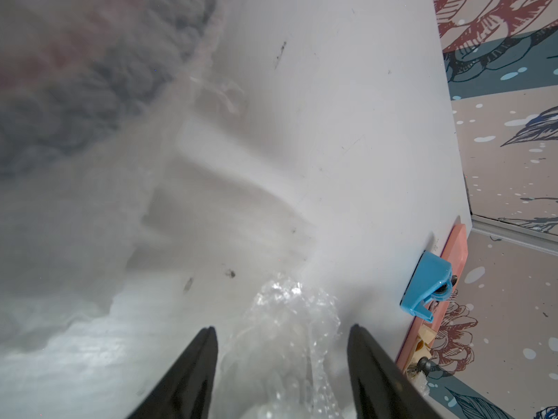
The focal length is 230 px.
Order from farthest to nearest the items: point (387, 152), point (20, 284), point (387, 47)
point (387, 152) → point (387, 47) → point (20, 284)

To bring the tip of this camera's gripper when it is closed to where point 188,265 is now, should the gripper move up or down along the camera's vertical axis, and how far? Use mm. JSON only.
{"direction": "up", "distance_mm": 26}

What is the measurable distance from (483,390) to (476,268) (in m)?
0.306

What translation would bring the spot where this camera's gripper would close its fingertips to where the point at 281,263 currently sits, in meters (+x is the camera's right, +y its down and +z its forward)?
(0.000, -0.018, 0.049)

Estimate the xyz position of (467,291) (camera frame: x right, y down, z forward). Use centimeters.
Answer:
(58.3, 23.5, 72.1)

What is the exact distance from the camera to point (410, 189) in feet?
0.829

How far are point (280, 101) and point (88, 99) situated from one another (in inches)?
2.91

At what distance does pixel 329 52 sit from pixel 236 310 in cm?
14.1

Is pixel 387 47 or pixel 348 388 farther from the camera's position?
pixel 348 388

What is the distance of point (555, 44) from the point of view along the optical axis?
0.731ft

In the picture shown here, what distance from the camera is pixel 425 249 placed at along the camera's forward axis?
0.379 meters

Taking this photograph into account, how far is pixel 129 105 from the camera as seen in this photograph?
7.5 cm

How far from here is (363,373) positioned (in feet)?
0.262

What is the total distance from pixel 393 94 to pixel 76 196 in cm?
20.1

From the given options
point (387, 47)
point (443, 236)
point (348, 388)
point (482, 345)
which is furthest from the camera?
point (482, 345)

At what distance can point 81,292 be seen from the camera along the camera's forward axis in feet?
0.264

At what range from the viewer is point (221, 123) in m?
0.097

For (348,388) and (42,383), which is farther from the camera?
(348,388)

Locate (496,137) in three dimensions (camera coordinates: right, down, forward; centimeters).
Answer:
(35.8, -11.2, 37.9)

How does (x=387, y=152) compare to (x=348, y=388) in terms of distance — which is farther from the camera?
(x=348, y=388)

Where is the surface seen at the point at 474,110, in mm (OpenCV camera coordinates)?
(288, -137, 339)

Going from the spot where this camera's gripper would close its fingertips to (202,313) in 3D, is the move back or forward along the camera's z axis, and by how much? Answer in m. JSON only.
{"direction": "forward", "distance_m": 0.020}

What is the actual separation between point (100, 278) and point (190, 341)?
53 millimetres

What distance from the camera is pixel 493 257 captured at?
0.702m

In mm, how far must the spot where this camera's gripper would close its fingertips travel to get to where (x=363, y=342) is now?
32

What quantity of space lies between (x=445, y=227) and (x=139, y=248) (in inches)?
19.90

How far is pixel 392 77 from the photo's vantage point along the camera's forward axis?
0.172m
